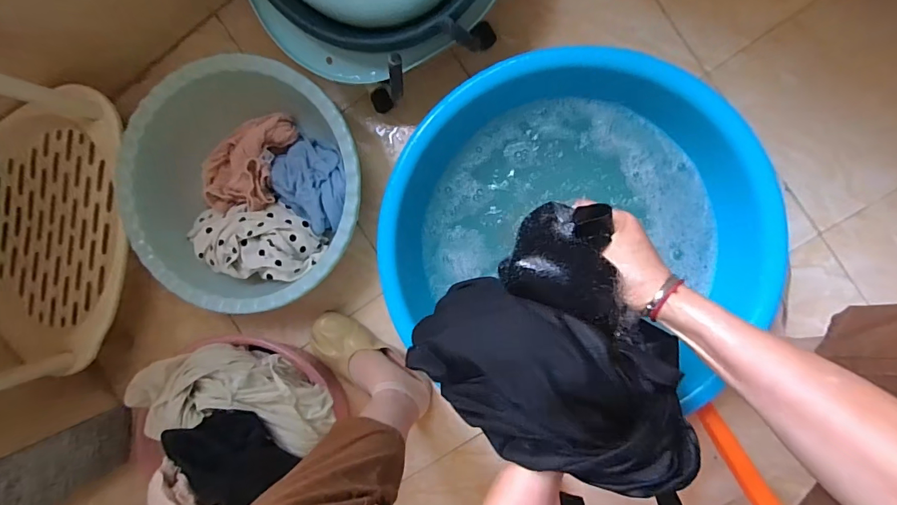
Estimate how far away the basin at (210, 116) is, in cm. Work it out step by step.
Opposite edges: (238, 53), (238, 314)
True size ≈ 42.3 cm
Size in the image = 314 - 53 = 261 px
Focal length ≈ 430 px
Distance = focal length × true size / size in the image = 430 × 42.3 / 261 = 69.7 cm
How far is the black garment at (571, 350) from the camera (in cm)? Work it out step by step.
Opposite edges: (473, 278), (675, 495)
True size ≈ 24.9 cm
Size in the image = √((675 - 473)² + (495 - 278)²) = 296 px
Distance = focal length × true size / size in the image = 430 × 24.9 / 296 = 36.2 cm
